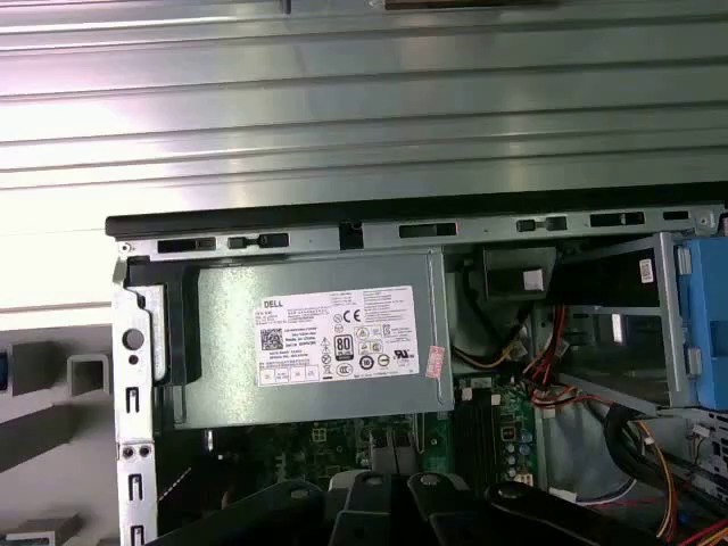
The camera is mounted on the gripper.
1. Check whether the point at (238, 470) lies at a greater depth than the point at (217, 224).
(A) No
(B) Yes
B
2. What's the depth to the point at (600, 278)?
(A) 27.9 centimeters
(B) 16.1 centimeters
A
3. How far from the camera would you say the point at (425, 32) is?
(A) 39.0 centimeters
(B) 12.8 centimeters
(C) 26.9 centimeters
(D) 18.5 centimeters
A
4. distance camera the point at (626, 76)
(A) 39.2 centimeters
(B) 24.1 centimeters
A
